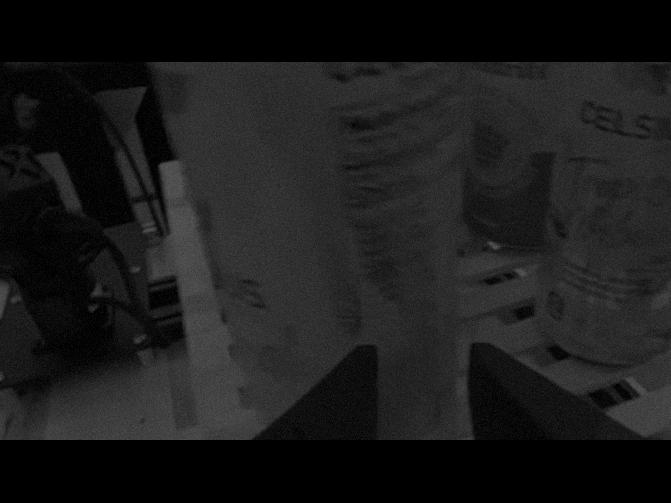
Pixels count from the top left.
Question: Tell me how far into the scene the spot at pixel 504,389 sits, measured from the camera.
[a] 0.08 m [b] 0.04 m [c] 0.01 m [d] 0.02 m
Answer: a

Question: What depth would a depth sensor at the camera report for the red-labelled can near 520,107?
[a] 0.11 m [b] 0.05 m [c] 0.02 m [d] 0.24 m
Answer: d

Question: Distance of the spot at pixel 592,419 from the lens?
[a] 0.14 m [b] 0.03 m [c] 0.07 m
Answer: c

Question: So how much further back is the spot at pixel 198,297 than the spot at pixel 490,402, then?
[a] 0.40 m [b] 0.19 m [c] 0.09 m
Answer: b

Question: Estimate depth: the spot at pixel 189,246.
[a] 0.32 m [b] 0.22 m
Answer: a

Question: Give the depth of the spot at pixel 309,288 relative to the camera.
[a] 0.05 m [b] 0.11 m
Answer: b

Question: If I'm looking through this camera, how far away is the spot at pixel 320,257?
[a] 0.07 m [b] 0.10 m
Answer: b

